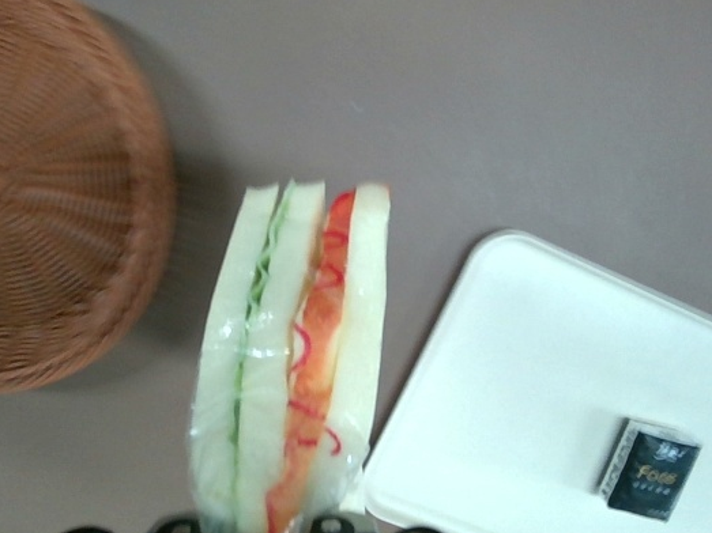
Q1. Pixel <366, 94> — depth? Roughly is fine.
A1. 387 millimetres

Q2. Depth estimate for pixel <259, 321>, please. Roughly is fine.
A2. 128 millimetres

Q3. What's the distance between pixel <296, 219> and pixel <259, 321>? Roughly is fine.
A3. 31 millimetres

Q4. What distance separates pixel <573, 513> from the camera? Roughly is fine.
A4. 454 millimetres

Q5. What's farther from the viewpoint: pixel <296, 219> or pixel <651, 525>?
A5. Pixel <651, 525>

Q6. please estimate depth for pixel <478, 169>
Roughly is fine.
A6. 399 millimetres

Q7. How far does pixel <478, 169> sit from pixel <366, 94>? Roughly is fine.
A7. 100 millimetres

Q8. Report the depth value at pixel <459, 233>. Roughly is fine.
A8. 408 millimetres

